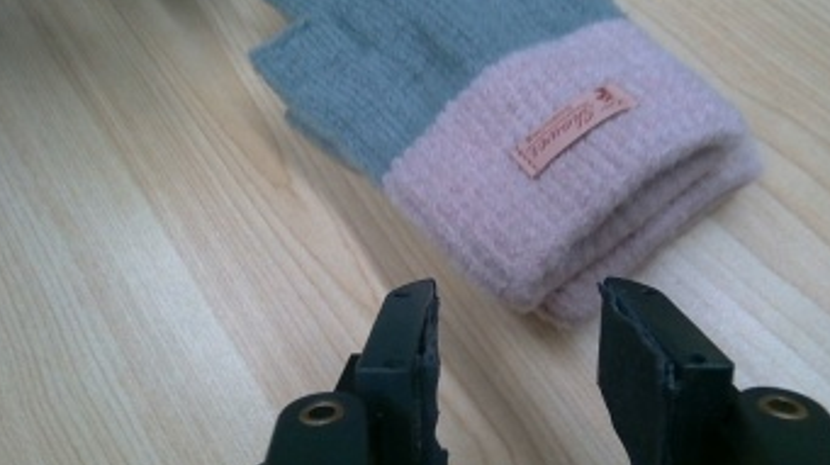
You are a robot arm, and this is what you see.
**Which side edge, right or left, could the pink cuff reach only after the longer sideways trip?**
Left

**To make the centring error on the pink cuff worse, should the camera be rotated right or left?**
Left

